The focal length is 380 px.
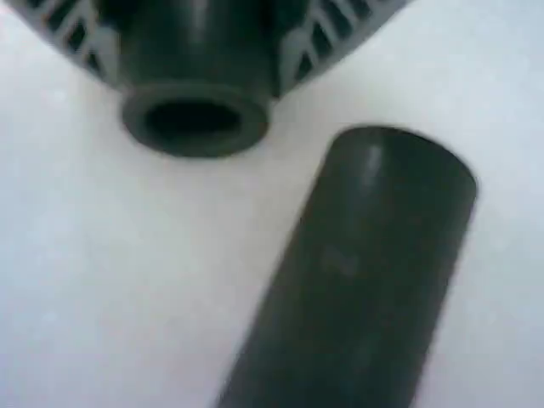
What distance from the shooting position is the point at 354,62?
0.404 ft

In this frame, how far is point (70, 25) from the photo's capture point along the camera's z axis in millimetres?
80

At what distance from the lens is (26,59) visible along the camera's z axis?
12.1 centimetres

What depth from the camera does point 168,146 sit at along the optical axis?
0.332 ft

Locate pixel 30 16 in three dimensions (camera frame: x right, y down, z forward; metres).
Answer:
(-0.050, -0.038, 0.081)

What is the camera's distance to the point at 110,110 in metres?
0.13

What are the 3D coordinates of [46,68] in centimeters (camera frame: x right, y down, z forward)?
(-6.9, -4.1, 12.2)

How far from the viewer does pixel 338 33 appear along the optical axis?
78 millimetres

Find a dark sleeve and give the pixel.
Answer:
[195, 123]

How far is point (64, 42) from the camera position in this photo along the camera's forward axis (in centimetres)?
8.1

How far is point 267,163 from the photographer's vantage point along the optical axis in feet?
0.44
